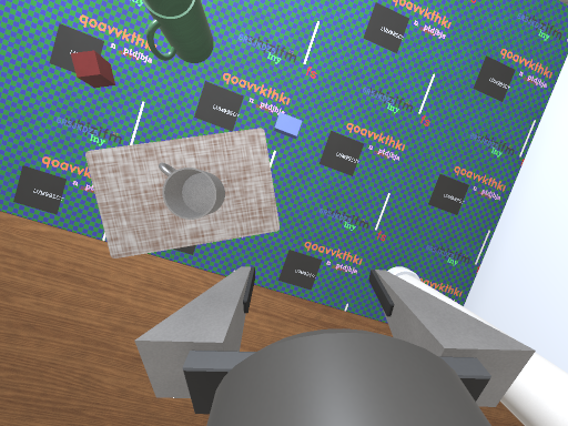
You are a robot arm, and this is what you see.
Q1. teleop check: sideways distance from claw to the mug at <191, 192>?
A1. 21.2 centimetres to the left.

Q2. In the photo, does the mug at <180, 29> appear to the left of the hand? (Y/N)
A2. Y.

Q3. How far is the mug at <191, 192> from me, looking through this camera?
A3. 44.2 centimetres.

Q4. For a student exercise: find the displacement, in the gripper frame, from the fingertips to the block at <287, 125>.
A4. 1.4 centimetres to the left, 6.8 centimetres up, 36.8 centimetres forward.

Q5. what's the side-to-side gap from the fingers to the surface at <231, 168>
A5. 13.2 centimetres to the left.

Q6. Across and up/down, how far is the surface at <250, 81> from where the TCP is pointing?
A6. 9.2 centimetres to the left, 15.1 centimetres up.

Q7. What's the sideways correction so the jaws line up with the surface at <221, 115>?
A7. 15.0 centimetres to the left.

